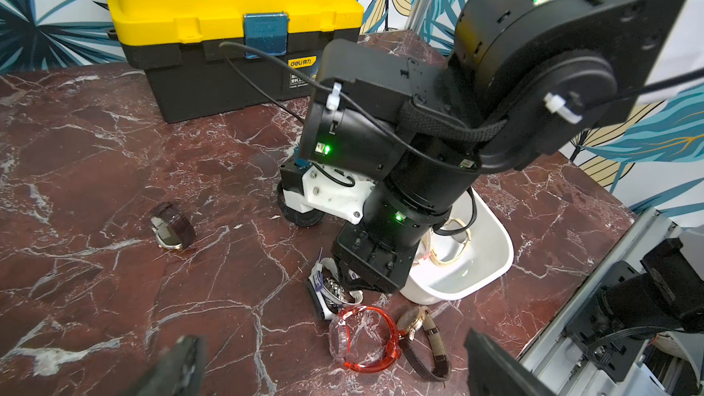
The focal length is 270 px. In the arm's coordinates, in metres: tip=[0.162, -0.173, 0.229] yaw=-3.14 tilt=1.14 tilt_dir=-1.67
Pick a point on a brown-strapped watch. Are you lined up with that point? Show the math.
Brown-strapped watch: at (425, 340)
Spot straight below the gripper: (284, 389)
Offset right in the image: about 0.162 m
Offset up in the image: about 0.048 m
Image right, in the arm's axes = (cos(yaw), sin(yaw)) = (cos(-3.14), sin(-3.14)) = (-1.000, -0.002)
Image up, in the arm's axes = (-sin(yaw), cos(yaw)) = (0.002, -1.000)
Move = offset right * image right + offset up * image up = 0.162 * (-1.000, -0.002) + 0.048 * (0.002, -1.000) = (-0.162, -0.048) m
New position = tip + move = (0.162, -0.173) + (-0.162, -0.048) = (0.000, -0.221) m
Length of the move = sqrt((-0.162)^2 + (-0.048)^2) = 0.169 m
Lined up (within 0.02 m)? 0.169 >= 0.02, so no
